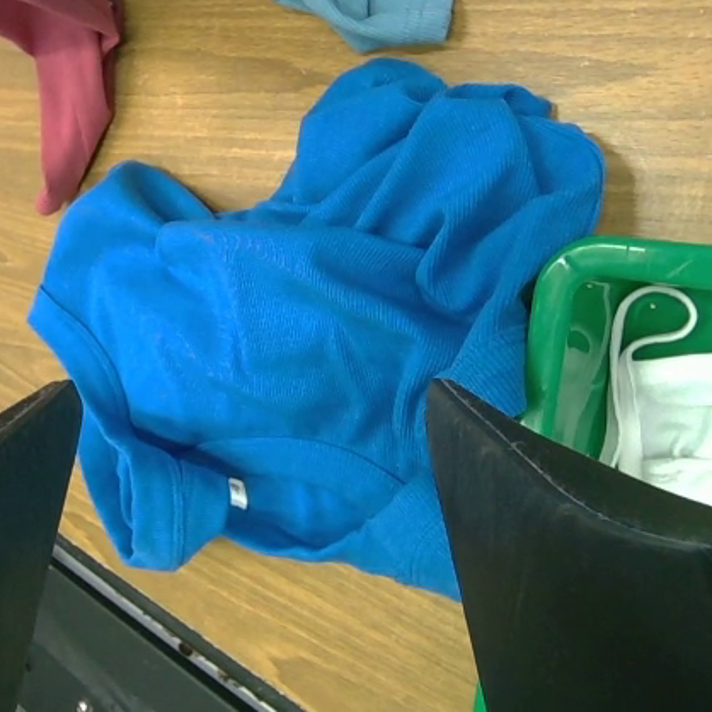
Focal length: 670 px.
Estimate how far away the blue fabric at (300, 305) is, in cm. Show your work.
Real size ≈ 23.6 cm
Edges: (226, 535), (381, 60)
Size in the image = sqrt((381 - 226)^2 + (535 - 60)^2) = 500 px
Distance from the camera = focal length * real size / size in the image = 670 * 23.6 / 500 = 31.6 cm
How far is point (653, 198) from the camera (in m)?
0.24
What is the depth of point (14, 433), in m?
0.11
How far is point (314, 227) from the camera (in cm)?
26.5
